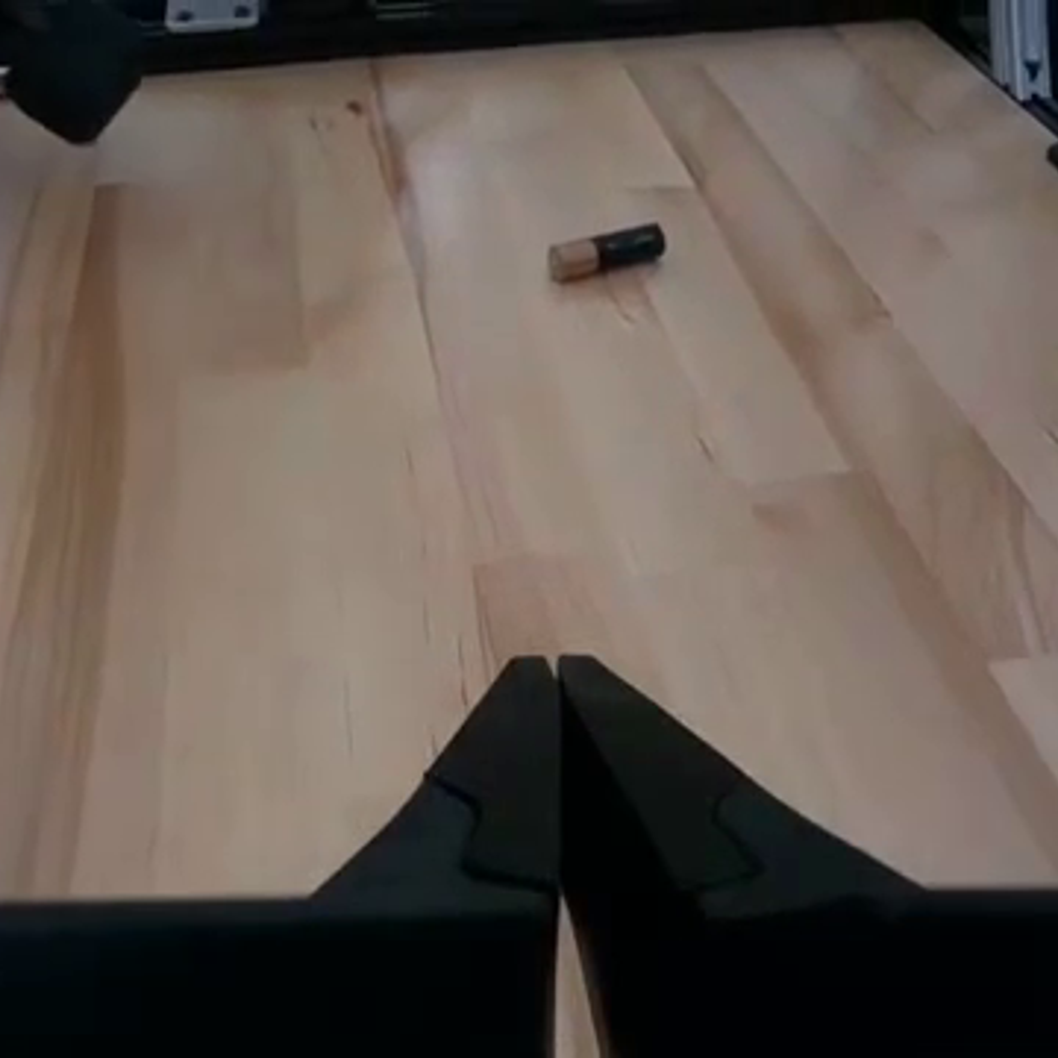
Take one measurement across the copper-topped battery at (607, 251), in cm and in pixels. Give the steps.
Actual size ~ 4.9 cm
Endpoints: (551, 266), (663, 238)
Size in the image = sqrt((663 - 551)**2 + (266 - 238)**2) = 115 px
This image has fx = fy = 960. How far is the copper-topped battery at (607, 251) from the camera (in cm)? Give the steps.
Depth = focal length * actual size / size in the image = 960 * 4.9 / 115 = 40.9 cm
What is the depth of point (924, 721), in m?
0.258
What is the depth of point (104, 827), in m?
0.240
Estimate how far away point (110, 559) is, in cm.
29.7
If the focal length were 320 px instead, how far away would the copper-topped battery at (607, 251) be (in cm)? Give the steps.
Depth = focal length * actual size / size in the image = 320 * 4.9 / 115 = 13.6 cm
